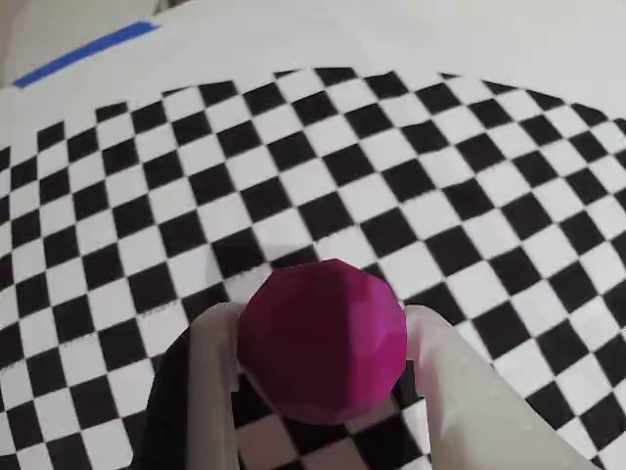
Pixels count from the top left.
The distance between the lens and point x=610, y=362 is nineteen centimetres.
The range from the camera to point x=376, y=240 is twenty-two centimetres.
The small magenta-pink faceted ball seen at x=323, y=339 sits ten centimetres from the camera.
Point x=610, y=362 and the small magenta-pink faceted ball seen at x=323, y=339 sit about fifteen centimetres from each other.
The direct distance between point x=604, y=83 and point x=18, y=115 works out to thirty-seven centimetres.
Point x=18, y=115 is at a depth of twenty-seven centimetres.
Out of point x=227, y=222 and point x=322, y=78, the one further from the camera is point x=322, y=78.
